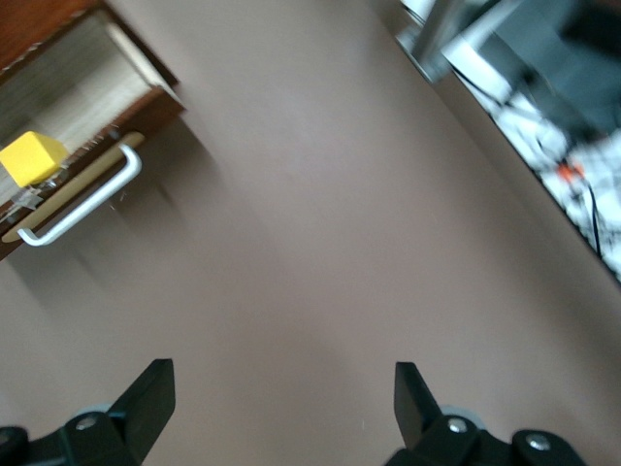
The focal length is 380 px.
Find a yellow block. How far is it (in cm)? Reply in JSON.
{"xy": [31, 159], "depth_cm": 42.0}
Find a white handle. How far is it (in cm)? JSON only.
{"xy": [132, 167], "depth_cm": 44.3}
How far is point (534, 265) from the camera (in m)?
0.575
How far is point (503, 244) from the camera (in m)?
0.577
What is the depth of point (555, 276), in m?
0.574
